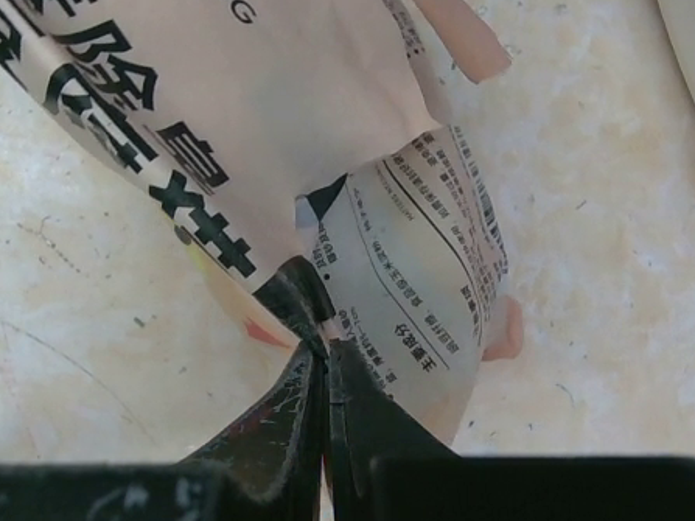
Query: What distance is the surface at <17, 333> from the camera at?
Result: Approximately 10.3 inches
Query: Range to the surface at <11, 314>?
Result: Approximately 10.3 inches
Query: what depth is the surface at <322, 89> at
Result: Approximately 6.5 inches
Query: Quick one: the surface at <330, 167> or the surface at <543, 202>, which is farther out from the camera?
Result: The surface at <543, 202>
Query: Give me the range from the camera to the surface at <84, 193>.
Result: Approximately 10.6 inches
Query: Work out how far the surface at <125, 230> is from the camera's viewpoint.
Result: Approximately 10.7 inches
